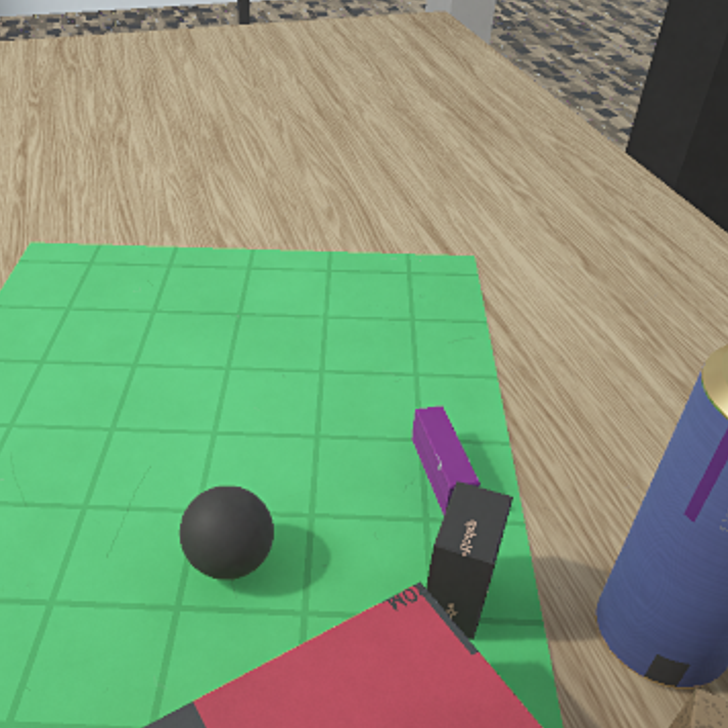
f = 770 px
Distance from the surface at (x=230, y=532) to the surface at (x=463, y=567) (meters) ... 0.092
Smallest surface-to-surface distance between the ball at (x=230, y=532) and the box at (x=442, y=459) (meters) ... 0.081
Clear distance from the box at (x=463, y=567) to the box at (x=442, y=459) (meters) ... 0.024
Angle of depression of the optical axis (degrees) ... 38
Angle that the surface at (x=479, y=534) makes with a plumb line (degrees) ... 90
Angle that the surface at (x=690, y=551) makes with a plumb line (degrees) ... 0
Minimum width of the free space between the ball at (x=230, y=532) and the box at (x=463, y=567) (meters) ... 0.067
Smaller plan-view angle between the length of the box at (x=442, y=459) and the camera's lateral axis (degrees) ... 76
